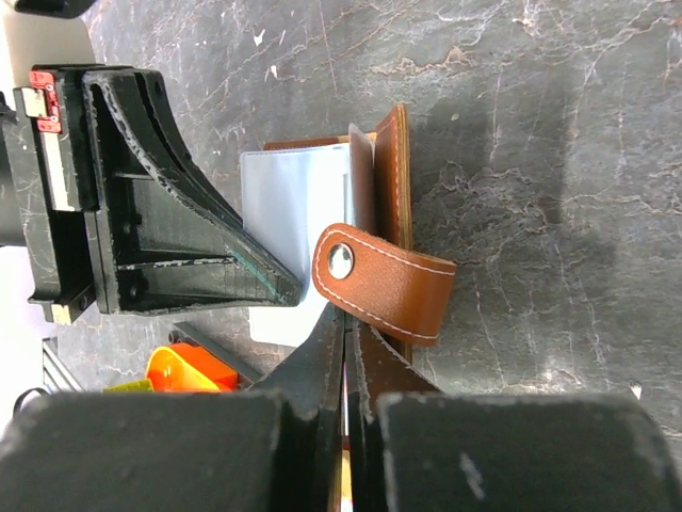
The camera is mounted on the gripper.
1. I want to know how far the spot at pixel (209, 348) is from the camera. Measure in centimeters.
30.8 cm
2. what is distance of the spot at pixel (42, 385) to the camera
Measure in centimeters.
74.0 cm
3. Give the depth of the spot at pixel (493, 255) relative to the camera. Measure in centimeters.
16.4 cm
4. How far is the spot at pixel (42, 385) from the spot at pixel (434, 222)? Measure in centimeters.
79.0 cm
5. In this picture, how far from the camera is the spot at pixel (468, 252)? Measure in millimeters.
171 mm
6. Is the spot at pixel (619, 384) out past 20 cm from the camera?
no
